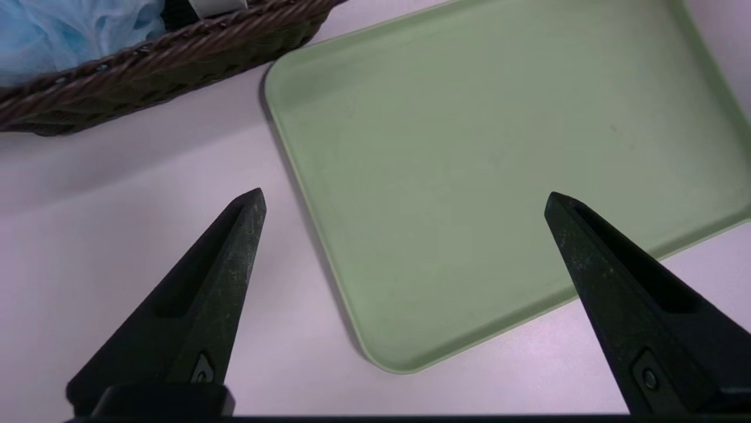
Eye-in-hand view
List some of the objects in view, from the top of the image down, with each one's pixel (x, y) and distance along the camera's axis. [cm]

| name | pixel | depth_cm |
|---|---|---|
| brown wicker basket | [204, 53] | 22.0 |
| green rectangular tray | [426, 151] | 31.4 |

